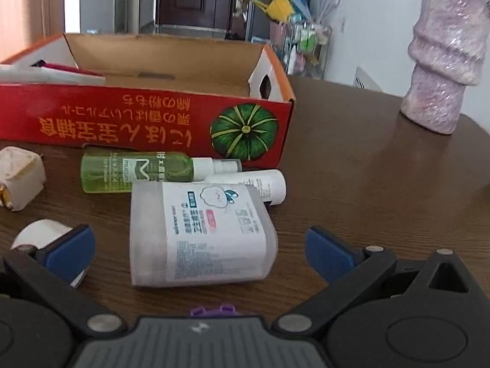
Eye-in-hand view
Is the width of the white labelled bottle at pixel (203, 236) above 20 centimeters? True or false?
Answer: False
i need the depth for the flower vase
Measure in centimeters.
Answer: 36.2
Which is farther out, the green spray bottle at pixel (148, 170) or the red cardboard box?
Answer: red cardboard box
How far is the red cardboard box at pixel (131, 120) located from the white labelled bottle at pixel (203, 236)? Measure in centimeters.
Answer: 15.0
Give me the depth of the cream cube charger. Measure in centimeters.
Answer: 21.4
